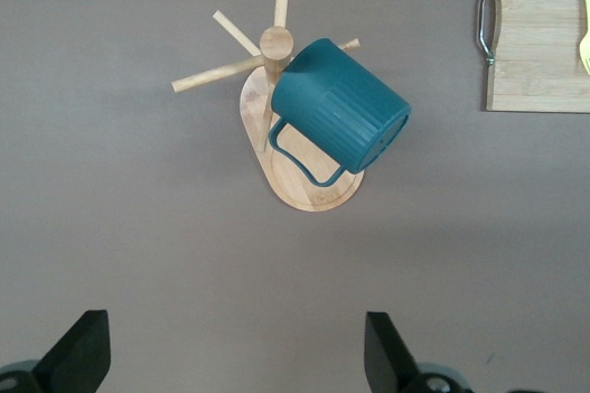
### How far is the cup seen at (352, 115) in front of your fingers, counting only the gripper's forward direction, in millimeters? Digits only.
180

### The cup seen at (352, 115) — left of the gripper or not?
No.

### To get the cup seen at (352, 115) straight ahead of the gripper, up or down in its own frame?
up

